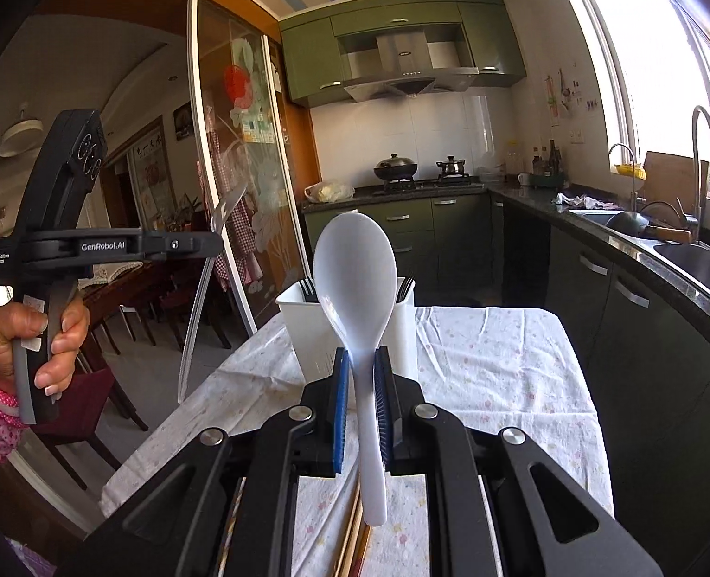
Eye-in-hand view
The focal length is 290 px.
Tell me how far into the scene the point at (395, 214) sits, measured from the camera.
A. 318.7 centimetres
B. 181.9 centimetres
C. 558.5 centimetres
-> B
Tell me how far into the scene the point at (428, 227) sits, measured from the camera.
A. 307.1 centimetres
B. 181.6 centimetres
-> B
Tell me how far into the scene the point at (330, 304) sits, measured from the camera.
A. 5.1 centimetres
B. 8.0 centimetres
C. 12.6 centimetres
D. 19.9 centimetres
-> C
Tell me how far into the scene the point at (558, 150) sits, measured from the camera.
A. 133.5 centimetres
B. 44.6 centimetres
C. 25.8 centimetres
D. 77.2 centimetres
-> A
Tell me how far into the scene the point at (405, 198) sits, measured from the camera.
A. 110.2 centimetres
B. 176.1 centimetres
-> B
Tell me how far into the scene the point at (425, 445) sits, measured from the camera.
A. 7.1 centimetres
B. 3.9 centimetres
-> A
